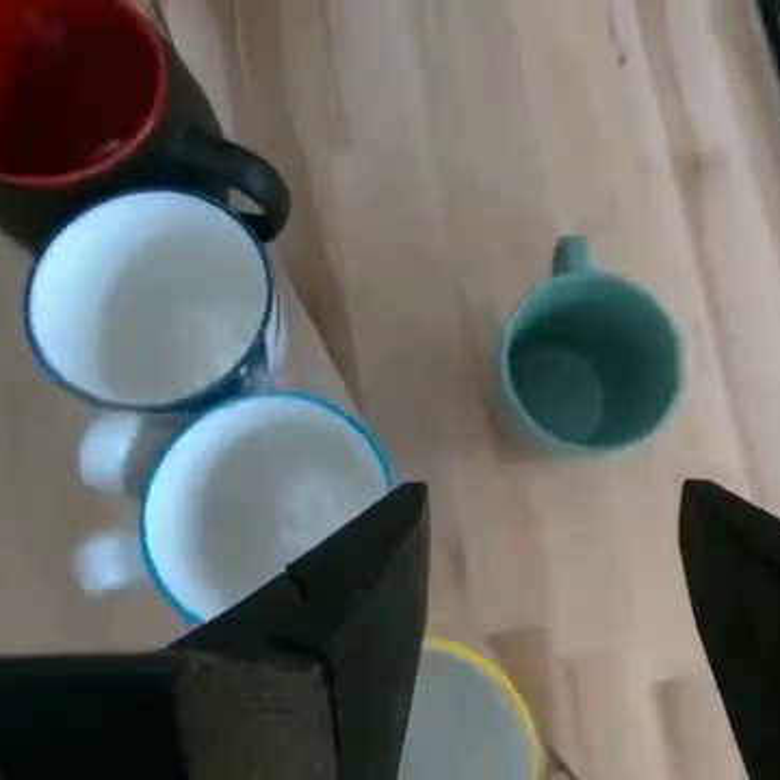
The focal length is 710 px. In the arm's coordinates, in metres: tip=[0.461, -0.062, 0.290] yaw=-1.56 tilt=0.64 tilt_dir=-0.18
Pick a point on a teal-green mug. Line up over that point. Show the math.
Teal-green mug: at (592, 343)
Where the gripper would land: (441, 565)
Offset right in the image ≈ 0.080 m
Offset up in the image ≈ 0.122 m
Image right, in the arm's axes = (cos(yaw), sin(yaw)) = (cos(-1.56), sin(-1.56)) = (0.011, -1.000)
Image up, in the arm's axes = (-sin(yaw), cos(yaw)) = (1.000, 0.011)
Move = offset right · image right + offset up · image up = 0.080 · (0.011, -1.000) + 0.122 · (1.000, 0.011) = (0.123, -0.079) m
Goal = tip + move = (0.461, -0.062) + (0.123, -0.079) = (0.584, -0.141) m
Distance to move = √(0.123² + (-0.079)²) = 0.146 m
Lined up before the move (within 0.02 m)? 0.146 ≥ 0.02, so no
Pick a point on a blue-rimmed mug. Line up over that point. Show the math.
Blue-rimmed mug: at (269, 473)
Where the gripper would land: (441, 565)
Offset right in the image ≈ -0.070 m
Offset up in the image ≈ 0.026 m
Image right, in the arm's axes = (cos(yaw), sin(yaw)) = (cos(-1.56), sin(-1.56)) = (0.011, -1.000)
Image up, in the arm's axes = (-sin(yaw), cos(yaw)) = (1.000, 0.011)
Move = offset right · image right + offset up · image up = -0.070 · (0.011, -1.000) + 0.026 · (1.000, 0.011) = (0.025, 0.070) m
Goal = tip + move = (0.461, -0.062) + (0.025, 0.070) = (0.486, 0.008) m
Distance to move = √(0.025² + 0.070²) = 0.074 m
Lined up before the move (within 0.02 m)? 0.074 ≥ 0.02, so no
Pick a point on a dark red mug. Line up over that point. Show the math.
Dark red mug: at (66, 111)
Where the gripper would land: (441, 565)
Offset right in the image ≈ -0.170 m
Offset up in the image ≈ 0.178 m
Image right, in the arm's axes = (cos(yaw), sin(yaw)) = (cos(-1.56), sin(-1.56)) = (0.011, -1.000)
Image up, in the arm's axes = (-sin(yaw), cos(yaw)) = (1.000, 0.011)
Move = offset right · image right + offset up · image up = -0.170 · (0.011, -1.000) + 0.178 · (1.000, 0.011) = (0.176, 0.172) m
Goal = tip + move = (0.461, -0.062) + (0.176, 0.172) = (0.637, 0.110) m
Distance to move = √(0.176² + 0.172²) = 0.246 m
Lined up before the move (within 0.02 m)? 0.246 ≥ 0.02, so no
